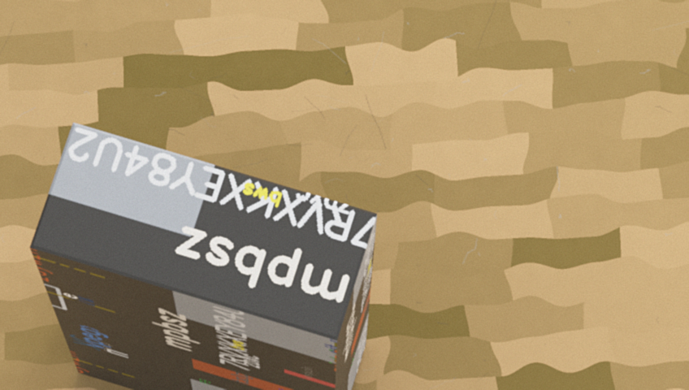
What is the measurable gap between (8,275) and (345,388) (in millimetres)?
129

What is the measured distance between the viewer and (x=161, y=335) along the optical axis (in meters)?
0.839

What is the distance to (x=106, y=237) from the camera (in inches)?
30.63

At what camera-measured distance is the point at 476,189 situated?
96.0 cm

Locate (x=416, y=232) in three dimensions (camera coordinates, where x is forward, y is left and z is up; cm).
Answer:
(95.5, -2.4, -1.3)

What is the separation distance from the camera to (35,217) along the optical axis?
95.5cm

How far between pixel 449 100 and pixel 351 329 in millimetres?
161

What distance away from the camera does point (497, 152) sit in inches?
37.92

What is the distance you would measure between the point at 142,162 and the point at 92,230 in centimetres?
2.4

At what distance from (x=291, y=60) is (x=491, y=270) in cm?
10.0

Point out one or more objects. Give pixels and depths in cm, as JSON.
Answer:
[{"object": "box", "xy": [201, 272], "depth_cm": 77.6}]

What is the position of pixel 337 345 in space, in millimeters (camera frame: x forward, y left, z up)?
(782, 2, -42)

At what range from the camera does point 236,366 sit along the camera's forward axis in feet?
2.787

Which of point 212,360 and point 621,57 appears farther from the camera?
point 621,57

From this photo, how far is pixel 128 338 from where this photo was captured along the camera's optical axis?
858 mm

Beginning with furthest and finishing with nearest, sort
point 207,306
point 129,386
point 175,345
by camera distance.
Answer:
1. point 129,386
2. point 175,345
3. point 207,306

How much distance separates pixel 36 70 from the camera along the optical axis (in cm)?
96.9

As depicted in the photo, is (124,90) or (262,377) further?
(124,90)
